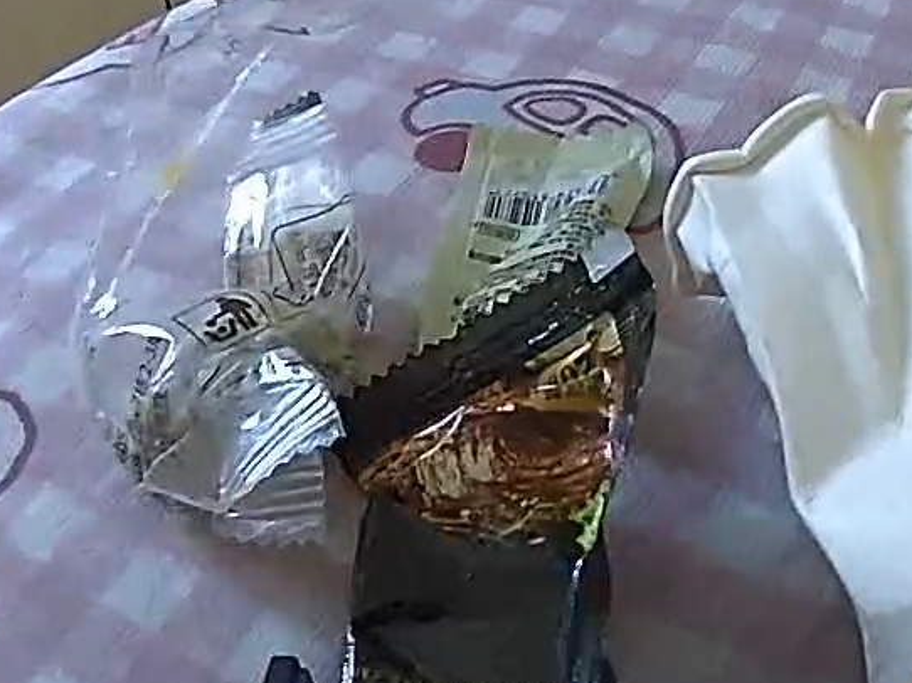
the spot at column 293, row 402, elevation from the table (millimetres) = 24
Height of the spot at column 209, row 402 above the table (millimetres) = 19
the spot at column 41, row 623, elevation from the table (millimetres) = 0
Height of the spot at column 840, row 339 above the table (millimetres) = 34
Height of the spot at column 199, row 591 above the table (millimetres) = 0
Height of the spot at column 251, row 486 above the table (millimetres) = 18
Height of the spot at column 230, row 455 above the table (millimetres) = 18
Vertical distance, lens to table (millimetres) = 124
